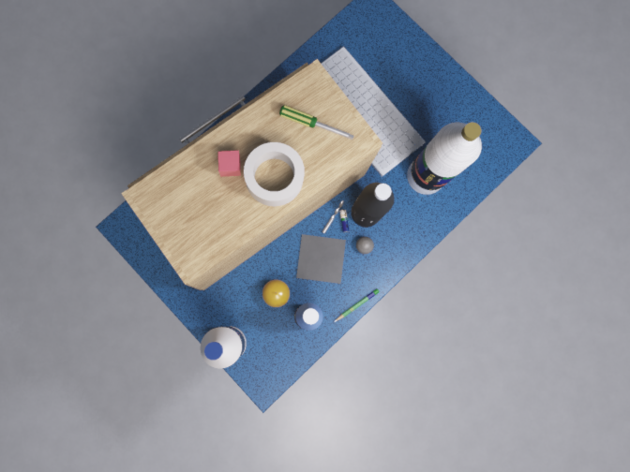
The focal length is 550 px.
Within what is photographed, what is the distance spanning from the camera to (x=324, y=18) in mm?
2143

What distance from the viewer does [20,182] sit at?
77.53 inches

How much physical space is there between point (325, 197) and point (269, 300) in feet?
0.83

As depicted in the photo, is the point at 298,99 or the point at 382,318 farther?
the point at 382,318

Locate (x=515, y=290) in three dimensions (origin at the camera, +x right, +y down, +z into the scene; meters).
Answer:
(0.714, 0.196, 2.030)

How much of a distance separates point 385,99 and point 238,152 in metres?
0.45

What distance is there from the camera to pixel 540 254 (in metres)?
2.06

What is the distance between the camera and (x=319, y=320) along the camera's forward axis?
1102 mm

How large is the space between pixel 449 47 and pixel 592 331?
1.17 m

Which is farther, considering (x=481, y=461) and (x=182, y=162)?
(x=481, y=461)

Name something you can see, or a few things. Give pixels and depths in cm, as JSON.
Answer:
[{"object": "cube", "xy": [229, 163], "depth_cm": 101.3}, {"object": "screwdriver", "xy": [309, 121], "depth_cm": 105.2}, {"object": "ball", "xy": [365, 244], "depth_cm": 122.7}]

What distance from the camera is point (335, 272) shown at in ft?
4.10

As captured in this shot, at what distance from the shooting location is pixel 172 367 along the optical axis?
190.8cm

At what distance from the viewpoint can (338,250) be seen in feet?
4.12

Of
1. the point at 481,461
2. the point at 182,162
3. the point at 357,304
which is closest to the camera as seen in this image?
the point at 182,162

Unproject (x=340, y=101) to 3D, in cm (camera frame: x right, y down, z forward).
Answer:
(5.0, -26.3, 108.6)

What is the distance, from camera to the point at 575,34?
86.53 inches

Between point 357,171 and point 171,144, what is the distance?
1081 mm
